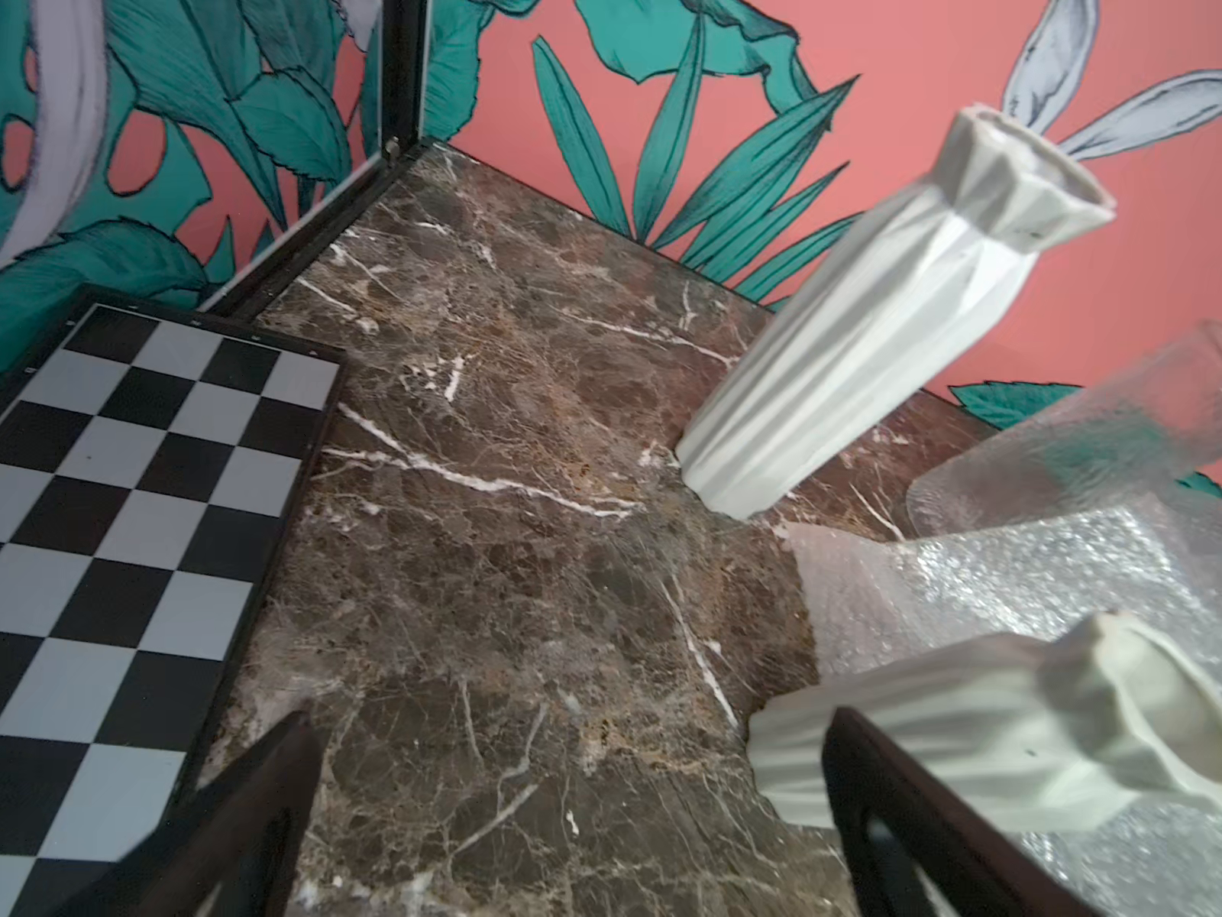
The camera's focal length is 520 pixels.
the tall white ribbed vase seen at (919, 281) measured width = 75mm
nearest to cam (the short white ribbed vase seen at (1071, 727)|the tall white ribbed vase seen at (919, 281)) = The short white ribbed vase
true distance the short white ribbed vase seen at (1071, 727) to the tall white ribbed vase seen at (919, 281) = 162mm
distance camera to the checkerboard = 209mm
